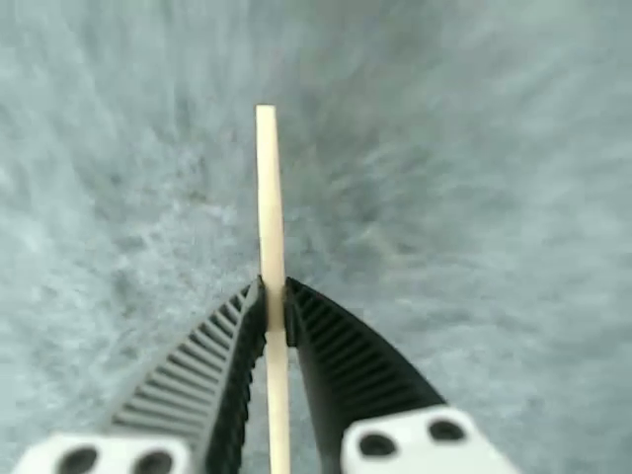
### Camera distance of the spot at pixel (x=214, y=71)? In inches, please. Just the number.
6.7

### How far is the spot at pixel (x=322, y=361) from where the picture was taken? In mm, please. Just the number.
102

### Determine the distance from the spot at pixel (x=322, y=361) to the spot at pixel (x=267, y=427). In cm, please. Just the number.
11.4

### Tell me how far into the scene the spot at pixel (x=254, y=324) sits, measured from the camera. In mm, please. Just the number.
117

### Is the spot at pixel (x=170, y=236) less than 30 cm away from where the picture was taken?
Yep.

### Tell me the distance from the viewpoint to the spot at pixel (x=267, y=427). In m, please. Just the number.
0.199

